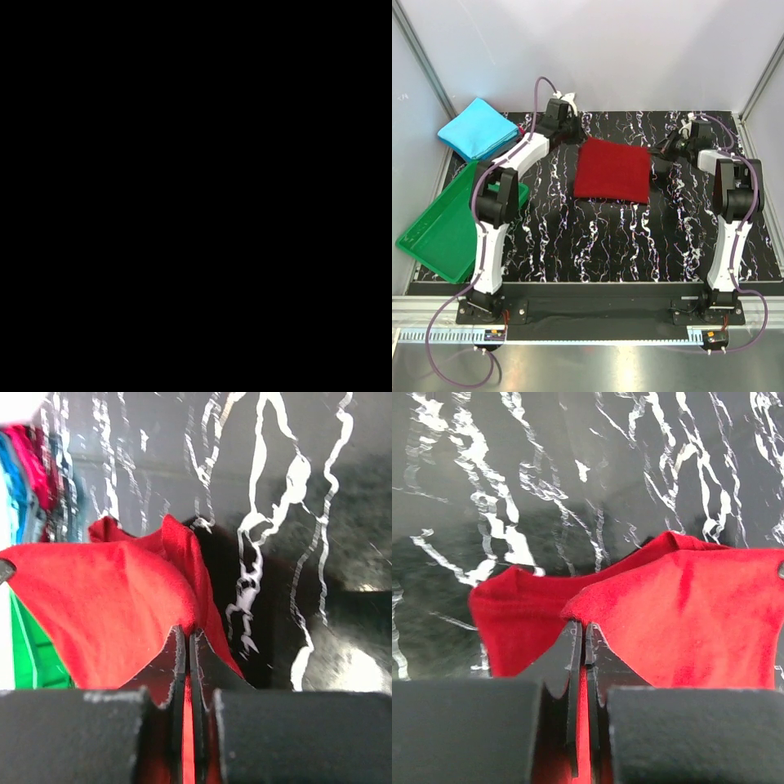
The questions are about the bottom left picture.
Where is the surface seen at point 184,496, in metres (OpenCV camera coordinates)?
(-0.009, -0.065, 0.229)

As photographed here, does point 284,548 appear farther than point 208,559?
No

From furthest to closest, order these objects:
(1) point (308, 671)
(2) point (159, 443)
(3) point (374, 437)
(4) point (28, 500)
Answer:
(4) point (28, 500), (2) point (159, 443), (1) point (308, 671), (3) point (374, 437)

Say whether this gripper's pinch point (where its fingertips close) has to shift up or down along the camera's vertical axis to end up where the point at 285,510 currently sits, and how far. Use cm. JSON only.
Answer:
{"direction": "up", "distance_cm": 6.0}

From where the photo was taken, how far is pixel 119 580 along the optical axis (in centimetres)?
22.4

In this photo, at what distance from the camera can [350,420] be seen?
131 millimetres

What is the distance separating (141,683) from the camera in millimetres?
82

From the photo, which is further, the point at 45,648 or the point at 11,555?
the point at 45,648

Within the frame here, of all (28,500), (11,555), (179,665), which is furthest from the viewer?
(28,500)

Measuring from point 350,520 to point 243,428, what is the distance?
0.083 m

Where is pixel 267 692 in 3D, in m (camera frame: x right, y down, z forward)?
(0.008, 0.011, 0.034)

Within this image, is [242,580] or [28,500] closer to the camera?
[242,580]

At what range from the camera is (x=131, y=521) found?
299 mm

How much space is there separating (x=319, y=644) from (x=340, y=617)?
1.8 centimetres

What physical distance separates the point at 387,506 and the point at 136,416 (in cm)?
22.3

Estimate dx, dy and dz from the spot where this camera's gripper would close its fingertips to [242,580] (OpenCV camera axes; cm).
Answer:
(3.1, -2.5, 4.3)

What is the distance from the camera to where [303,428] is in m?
0.149

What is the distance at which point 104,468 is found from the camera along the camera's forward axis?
0.338 metres

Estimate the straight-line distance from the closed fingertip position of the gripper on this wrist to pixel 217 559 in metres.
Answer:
0.074

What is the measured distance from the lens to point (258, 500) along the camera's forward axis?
0.175 metres

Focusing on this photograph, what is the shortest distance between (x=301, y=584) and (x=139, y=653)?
11.9 centimetres

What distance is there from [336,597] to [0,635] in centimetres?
84.7

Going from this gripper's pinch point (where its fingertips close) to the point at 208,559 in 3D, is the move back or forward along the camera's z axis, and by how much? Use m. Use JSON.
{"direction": "forward", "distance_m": 0.066}

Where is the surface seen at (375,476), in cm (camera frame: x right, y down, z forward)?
(7.0, -4.4, 12.6)

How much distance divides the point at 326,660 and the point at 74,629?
19.3 cm

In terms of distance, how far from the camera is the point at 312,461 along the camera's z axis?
0.481 ft

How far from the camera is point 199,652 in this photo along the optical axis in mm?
107
